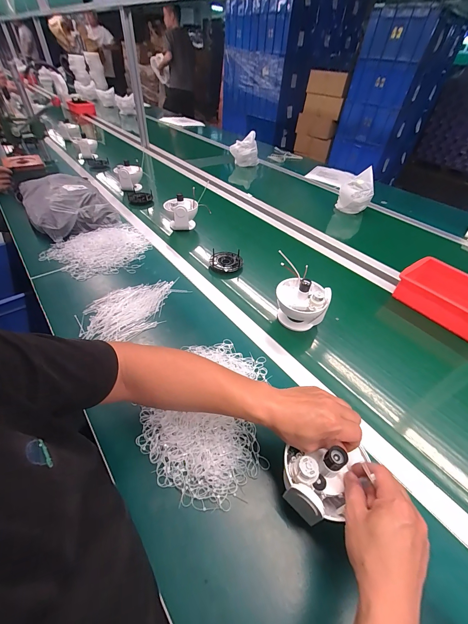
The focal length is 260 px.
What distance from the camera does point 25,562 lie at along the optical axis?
0.18 meters

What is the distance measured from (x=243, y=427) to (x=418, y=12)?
9.387 feet

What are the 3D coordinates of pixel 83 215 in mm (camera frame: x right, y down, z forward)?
(-487, -314, 853)

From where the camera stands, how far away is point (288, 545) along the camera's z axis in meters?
0.35

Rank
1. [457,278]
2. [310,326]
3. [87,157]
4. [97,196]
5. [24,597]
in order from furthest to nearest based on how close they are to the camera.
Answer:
1. [87,157]
2. [97,196]
3. [457,278]
4. [310,326]
5. [24,597]

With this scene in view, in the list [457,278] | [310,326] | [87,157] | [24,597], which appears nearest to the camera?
[24,597]

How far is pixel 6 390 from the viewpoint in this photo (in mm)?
228

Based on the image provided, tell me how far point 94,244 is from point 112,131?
1728 millimetres

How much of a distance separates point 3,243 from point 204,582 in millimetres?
1357

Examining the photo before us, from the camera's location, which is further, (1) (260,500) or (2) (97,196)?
(2) (97,196)

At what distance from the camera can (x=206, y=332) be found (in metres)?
0.60

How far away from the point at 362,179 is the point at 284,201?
0.64 meters

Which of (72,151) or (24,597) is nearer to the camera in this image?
(24,597)

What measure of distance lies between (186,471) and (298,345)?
390 millimetres

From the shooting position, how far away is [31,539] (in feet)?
0.65

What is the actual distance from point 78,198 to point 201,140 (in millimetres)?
1864

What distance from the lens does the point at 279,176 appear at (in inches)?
60.70

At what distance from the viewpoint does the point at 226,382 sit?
0.36m

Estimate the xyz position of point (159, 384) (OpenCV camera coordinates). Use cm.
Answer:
(-10.1, 9.8, 35.7)

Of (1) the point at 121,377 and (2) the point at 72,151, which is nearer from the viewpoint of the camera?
(1) the point at 121,377

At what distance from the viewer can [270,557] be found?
1.118 ft

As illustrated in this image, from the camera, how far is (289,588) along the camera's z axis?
1.052ft

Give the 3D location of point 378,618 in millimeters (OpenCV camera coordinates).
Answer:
(122, 259, 223)
